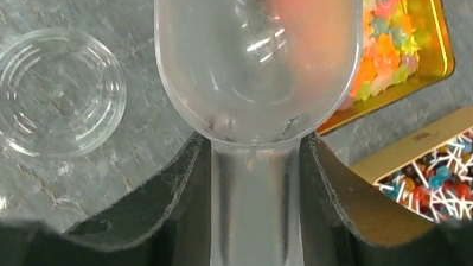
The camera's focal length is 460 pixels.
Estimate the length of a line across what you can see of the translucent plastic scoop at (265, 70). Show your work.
Real size ≈ 5.6 cm
Endpoints: (160, 70), (352, 70)
Size in the image = 352 - 160 = 192 px
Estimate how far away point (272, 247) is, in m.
0.129
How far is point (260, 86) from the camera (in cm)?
13.1
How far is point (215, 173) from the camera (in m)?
0.124
